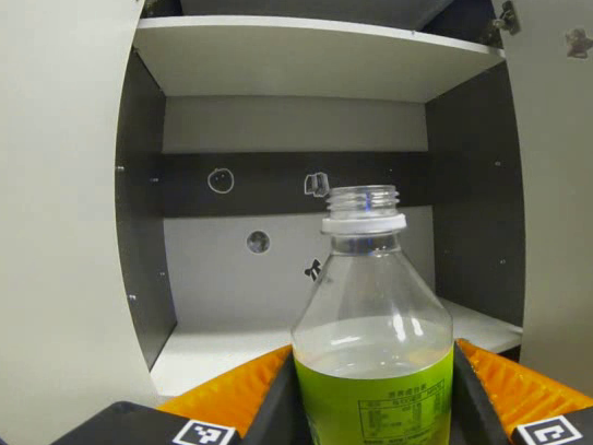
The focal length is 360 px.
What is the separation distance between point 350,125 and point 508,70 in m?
0.31

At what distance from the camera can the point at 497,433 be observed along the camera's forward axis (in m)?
0.07

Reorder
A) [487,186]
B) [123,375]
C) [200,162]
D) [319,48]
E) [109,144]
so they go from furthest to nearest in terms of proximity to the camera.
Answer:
[200,162] → [487,186] → [319,48] → [109,144] → [123,375]

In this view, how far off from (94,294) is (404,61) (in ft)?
1.61

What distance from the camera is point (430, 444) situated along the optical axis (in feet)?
0.34

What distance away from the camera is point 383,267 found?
0.381 feet

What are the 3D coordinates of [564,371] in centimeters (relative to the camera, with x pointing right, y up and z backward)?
(31.5, -23.2, -30.8)

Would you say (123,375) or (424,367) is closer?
(424,367)

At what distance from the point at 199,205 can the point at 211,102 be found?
0.20 m

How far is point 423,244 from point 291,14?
57.4 cm

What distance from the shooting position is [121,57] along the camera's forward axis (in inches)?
11.23

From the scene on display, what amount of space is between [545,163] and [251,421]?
1.363 ft

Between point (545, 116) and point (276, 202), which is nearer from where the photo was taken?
point (545, 116)

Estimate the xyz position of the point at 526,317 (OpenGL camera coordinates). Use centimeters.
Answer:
(29.9, -15.9, -38.2)

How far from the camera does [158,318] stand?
18.82 inches

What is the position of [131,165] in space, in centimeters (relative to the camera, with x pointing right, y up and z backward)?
(-21.2, 7.3, -40.4)

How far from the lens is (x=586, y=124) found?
0.849 ft

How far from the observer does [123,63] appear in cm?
29.6

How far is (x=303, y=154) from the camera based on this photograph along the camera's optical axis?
600mm

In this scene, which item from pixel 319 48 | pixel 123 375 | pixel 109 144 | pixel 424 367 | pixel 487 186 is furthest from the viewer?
pixel 487 186

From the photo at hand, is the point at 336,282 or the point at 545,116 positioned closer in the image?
the point at 336,282

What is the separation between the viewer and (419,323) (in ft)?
0.36

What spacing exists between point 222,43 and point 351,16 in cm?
33.3
